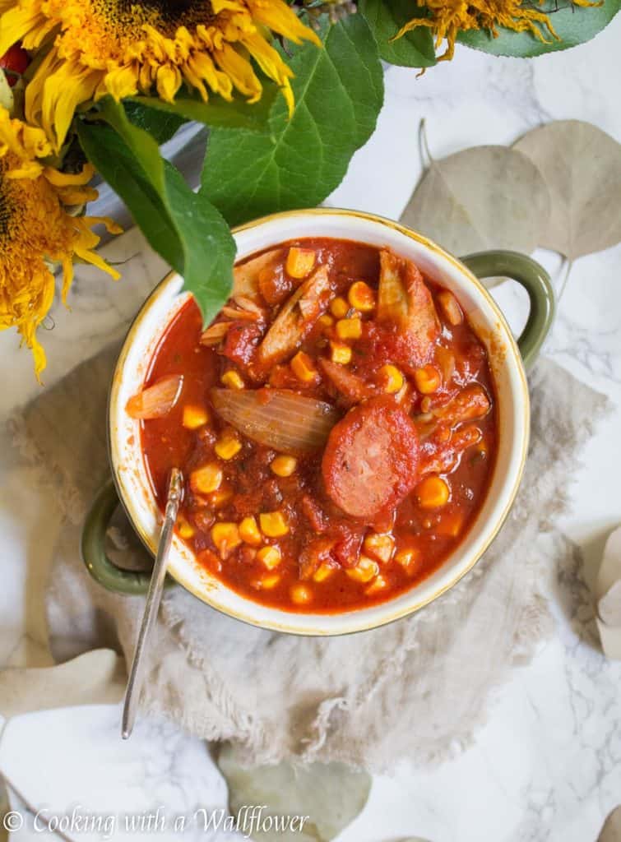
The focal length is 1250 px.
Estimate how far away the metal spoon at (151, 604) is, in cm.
42.8
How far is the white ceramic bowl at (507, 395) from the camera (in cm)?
42.5
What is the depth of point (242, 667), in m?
0.480
